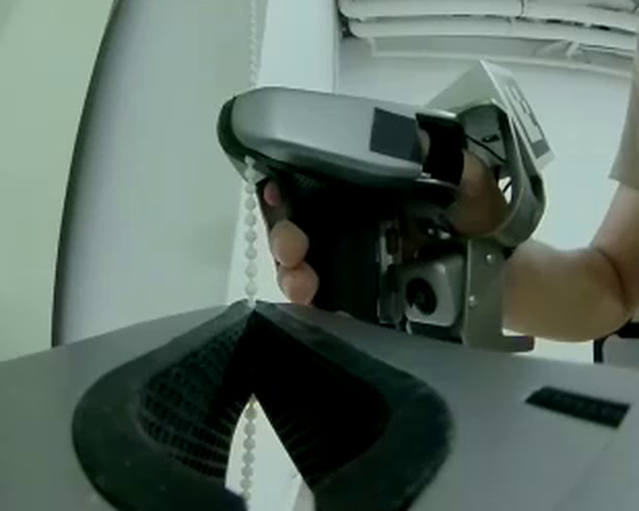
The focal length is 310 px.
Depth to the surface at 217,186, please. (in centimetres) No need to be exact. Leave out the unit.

26

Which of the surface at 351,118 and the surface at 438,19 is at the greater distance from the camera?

surface at 438,19

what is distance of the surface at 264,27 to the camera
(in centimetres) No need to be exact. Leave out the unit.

24

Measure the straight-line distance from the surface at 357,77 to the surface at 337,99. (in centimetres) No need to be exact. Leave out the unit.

199

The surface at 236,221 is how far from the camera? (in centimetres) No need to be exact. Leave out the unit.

26

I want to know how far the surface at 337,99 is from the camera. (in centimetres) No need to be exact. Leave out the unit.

10

